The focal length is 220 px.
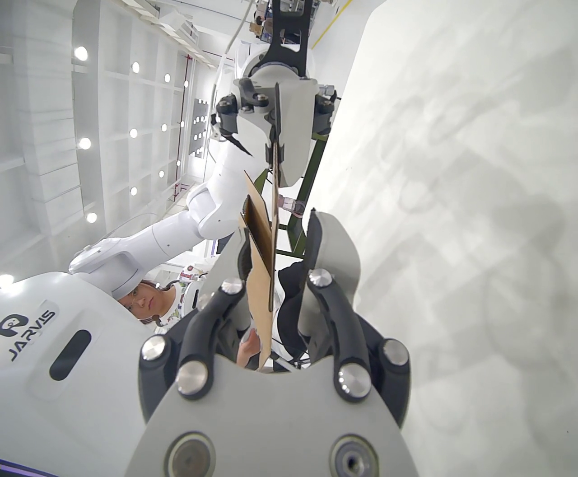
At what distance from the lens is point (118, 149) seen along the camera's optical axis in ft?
15.477

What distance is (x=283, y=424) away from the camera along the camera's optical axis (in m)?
0.049

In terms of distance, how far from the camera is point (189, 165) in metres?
6.926

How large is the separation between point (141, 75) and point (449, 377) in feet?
22.604

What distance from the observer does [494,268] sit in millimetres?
164

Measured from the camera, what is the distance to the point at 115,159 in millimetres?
4708

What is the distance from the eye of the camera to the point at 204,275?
940mm

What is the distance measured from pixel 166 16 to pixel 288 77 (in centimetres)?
625.7

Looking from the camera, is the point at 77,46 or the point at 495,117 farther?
the point at 77,46

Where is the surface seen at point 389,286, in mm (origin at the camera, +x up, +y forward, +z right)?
(-80, 286, 145)

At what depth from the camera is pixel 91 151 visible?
4.117 meters

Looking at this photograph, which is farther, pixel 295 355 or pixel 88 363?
pixel 295 355

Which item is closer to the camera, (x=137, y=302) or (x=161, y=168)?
(x=137, y=302)

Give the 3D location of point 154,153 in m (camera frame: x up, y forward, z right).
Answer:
(2.135, 6.010, -3.701)

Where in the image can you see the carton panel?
(260,288)

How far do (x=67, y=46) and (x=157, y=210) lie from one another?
406.6 centimetres

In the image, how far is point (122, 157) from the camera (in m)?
4.917

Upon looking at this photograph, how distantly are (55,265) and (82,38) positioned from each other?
4238mm
